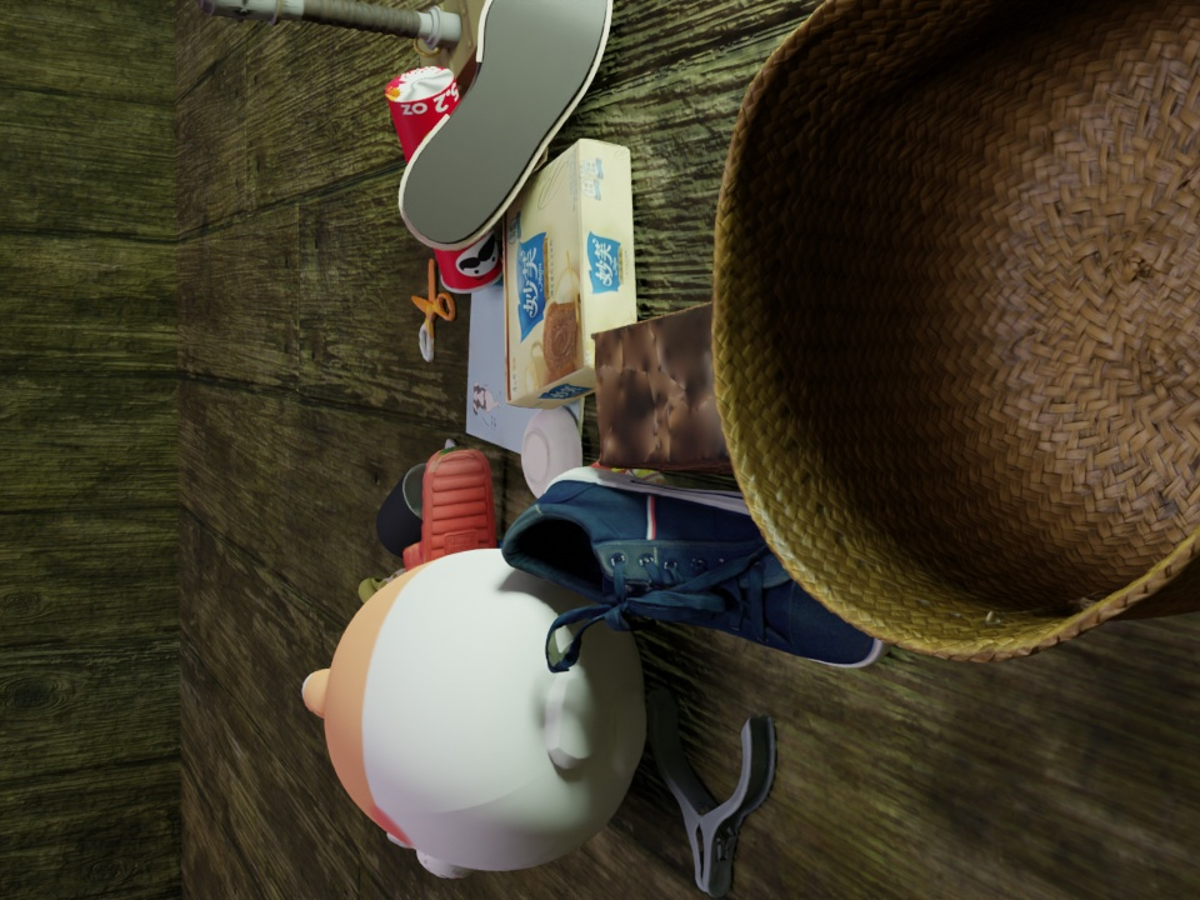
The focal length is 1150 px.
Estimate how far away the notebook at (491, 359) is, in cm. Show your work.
Edge pixels: (500, 282), (500, 446)
True size parallel to the image plane ≈ 17.0 cm
Size in the image = 446 − 282 = 164 px
Depth = focal length × true size ÷ size in the image = 1150 × 17.0 ÷ 164 = 119.2 cm
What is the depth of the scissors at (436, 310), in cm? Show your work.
Edge pixels: (430, 258), (428, 362)
True size parallel to the image plane ≈ 12.6 cm
Size in the image = √((430 − 428)² + (362 − 258)²) = 104 px
Depth = focal length × true size ÷ size in the image = 1150 × 12.6 ÷ 104 = 139.3 cm
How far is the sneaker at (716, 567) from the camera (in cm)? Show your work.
Edge pixels: (503, 540), (883, 648)
True size parallel to the image plane ≈ 27.3 cm
Size in the image = √((883 − 503)² + (648 − 540)²) = 395 px
Depth = focal length × true size ÷ size in the image = 1150 × 27.3 ÷ 395 = 79.5 cm
